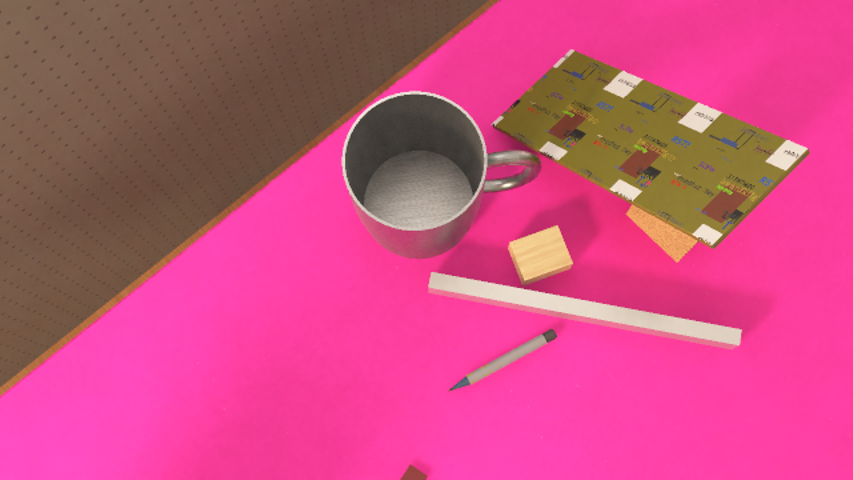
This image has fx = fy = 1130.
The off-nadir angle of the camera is 13 deg.
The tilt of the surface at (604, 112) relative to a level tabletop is 40 deg.
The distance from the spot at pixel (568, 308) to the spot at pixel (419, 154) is 16.3 cm.
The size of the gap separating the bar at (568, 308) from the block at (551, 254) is 0.6 cm.
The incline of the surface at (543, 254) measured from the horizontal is 0 deg.
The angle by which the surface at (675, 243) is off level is 90 deg.
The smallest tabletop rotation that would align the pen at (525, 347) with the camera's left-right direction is 28 deg.
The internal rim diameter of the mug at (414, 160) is 9.1 cm.
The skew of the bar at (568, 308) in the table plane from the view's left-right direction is 11 deg.
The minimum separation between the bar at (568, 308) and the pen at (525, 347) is 1.0 cm.
